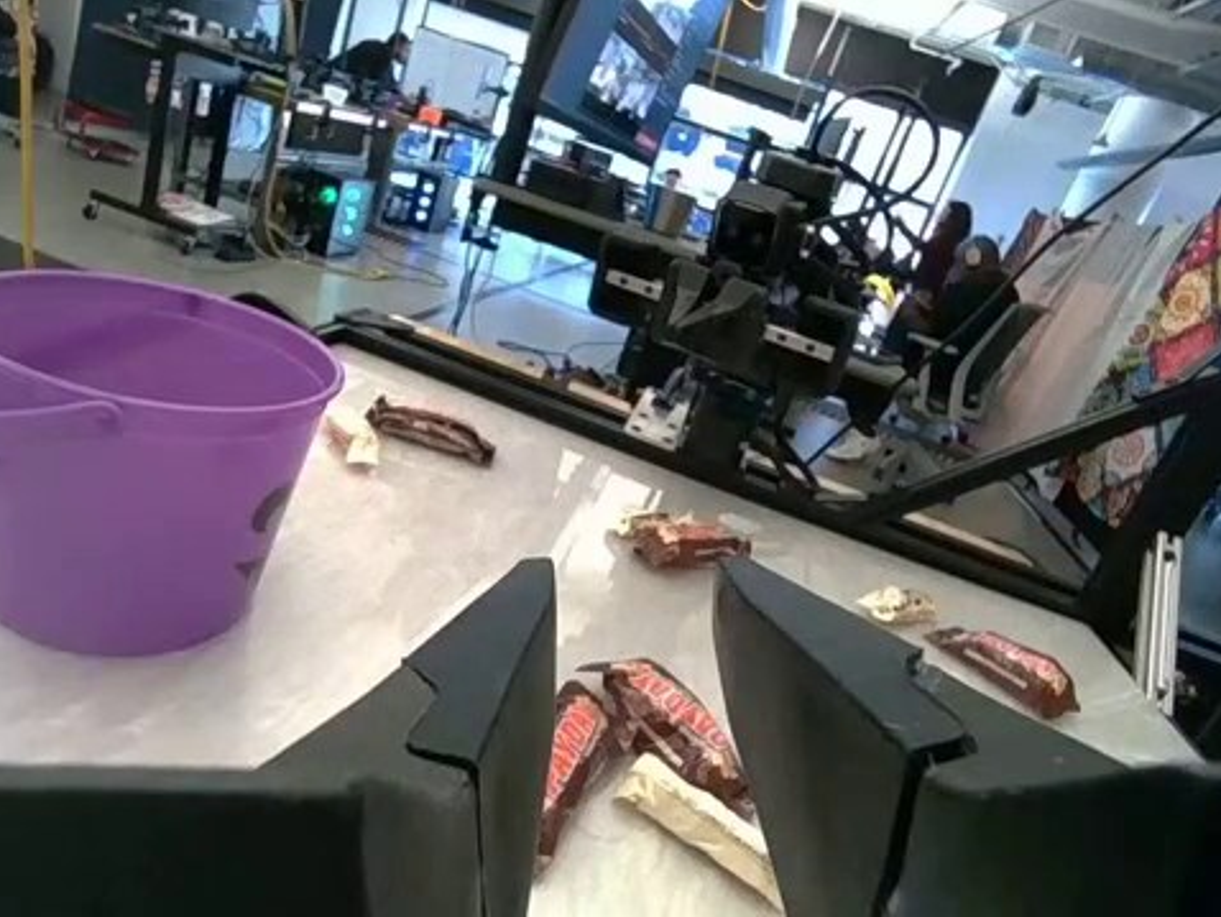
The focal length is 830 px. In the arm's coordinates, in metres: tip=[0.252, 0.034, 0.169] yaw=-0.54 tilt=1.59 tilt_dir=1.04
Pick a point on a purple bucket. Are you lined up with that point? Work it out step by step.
Purple bucket: at (106, 517)
Where the gripper would land if lowered straight down: below the picture
Error right in the picture ≈ -0.143 m
Error up in the picture ≈ 0.166 m
Picture right, in the arm's axes = (cos(yaw), sin(yaw)) = (cos(-0.54), sin(-0.54)) = (0.858, -0.514)
Picture up, in the arm's axes = (-sin(yaw), cos(yaw)) = (0.514, 0.858)
Move = error right * picture right + error up * picture up = -0.143 * (0.858, -0.514) + 0.166 * (0.514, 0.858) = (-0.037, 0.216) m
New position = tip + move = (0.252, 0.034) + (-0.037, 0.216) = (0.215, 0.250) m
Length of the move = sqrt((-0.037)^2 + 0.216^2) = 0.219 m
Lined up (within 0.02 m)? 0.219 >= 0.02, so no
